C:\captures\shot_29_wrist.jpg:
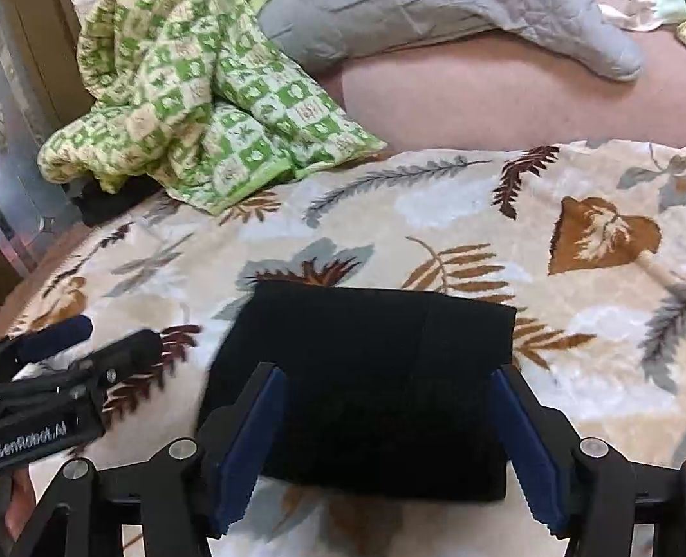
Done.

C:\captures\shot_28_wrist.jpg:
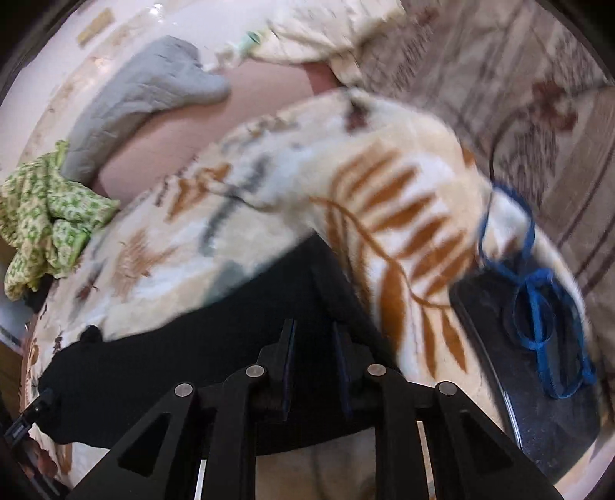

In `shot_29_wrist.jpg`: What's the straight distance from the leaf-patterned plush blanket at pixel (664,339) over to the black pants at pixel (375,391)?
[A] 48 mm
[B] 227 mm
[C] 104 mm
B
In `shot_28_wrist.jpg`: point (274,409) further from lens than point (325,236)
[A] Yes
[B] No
B
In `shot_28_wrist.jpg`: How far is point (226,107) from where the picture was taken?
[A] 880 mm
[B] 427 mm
B
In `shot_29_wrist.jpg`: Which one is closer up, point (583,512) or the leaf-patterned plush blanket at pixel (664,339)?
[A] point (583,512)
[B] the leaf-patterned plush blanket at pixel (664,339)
A
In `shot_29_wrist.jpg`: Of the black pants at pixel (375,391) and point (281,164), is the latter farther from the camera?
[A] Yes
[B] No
A
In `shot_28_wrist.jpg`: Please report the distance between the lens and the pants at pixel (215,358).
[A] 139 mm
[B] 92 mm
A
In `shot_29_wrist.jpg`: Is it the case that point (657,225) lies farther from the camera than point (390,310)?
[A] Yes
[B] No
A
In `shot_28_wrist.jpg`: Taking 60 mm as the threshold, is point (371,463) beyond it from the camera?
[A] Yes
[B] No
A
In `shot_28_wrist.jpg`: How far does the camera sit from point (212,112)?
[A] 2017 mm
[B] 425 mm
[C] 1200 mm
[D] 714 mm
B
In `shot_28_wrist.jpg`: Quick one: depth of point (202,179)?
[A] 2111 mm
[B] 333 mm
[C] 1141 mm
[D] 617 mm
B
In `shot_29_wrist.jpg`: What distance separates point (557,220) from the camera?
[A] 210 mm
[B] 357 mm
B
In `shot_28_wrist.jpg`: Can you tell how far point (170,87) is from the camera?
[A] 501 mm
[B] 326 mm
B
